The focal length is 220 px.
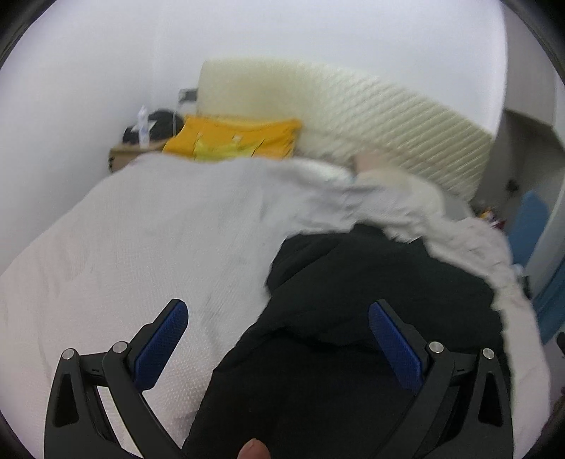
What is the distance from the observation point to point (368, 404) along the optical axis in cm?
19.6

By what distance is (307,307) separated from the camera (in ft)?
0.720

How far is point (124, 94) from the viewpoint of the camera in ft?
2.863

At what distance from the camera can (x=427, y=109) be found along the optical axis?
0.765m

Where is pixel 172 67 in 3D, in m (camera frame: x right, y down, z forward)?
(-0.698, -1.111, 0.968)

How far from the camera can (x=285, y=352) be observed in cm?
25.0

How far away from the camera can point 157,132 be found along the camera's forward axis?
1027 millimetres

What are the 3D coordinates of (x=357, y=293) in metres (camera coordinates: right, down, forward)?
(0.091, 0.065, 0.232)

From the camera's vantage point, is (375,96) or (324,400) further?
(375,96)

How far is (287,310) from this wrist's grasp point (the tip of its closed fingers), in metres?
0.103

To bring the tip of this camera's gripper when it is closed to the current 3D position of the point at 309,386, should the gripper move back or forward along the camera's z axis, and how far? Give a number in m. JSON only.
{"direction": "forward", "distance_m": 0.088}

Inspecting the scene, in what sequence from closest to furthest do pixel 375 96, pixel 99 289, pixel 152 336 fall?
1. pixel 152 336
2. pixel 99 289
3. pixel 375 96

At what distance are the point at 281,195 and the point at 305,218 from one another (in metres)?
0.102

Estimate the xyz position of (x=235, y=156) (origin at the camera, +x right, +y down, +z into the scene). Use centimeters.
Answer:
(-17.4, -32.4, 82.1)

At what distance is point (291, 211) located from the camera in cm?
54.5

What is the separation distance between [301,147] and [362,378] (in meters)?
1.050

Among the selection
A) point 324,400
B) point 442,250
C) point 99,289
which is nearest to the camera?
point 324,400

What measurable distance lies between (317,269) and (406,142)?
3.325 feet

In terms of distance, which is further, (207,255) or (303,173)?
(303,173)

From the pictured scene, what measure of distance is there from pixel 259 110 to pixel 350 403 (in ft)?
3.882

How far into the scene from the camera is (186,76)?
1004mm

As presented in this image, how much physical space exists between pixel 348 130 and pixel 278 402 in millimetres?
1105

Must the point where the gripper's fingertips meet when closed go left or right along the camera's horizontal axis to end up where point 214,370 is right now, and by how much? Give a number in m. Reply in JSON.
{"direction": "left", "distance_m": 0.078}

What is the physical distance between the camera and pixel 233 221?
1.623 feet

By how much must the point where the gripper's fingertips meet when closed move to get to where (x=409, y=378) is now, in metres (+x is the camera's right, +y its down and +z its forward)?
(0.052, 0.021, -0.071)

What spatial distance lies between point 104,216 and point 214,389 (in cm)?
55.1

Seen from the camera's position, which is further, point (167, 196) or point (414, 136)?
point (414, 136)
